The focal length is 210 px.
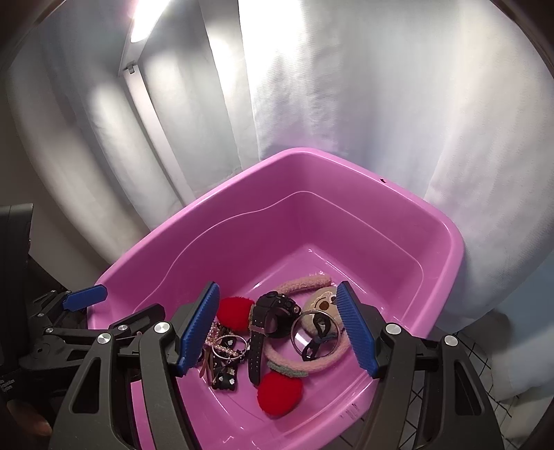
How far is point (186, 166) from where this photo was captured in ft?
1.317

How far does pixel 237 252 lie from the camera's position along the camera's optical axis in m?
0.305

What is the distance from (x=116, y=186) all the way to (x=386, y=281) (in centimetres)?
54.4

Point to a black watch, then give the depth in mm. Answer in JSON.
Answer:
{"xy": [267, 318], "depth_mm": 258}

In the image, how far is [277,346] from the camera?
283 millimetres

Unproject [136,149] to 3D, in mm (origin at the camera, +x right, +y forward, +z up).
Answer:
(-265, 311, 162)

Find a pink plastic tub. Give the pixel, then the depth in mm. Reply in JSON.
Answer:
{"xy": [346, 173], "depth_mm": 234}

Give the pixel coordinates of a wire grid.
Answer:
(485, 381)

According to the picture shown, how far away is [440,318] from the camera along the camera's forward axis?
7.64 inches

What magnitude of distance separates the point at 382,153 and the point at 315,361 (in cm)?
28.2

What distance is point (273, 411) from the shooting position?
205 mm

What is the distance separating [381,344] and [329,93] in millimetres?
224

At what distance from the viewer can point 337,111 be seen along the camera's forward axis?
0.651ft

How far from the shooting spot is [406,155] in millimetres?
209

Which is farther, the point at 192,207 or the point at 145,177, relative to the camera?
the point at 145,177

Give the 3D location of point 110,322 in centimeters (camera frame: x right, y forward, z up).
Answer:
(-19.6, 17.6, -10.1)

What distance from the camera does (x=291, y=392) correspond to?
0.718ft

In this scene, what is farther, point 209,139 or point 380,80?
point 209,139

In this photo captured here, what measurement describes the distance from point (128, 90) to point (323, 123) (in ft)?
1.139

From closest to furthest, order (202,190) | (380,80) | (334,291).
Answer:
(380,80)
(334,291)
(202,190)
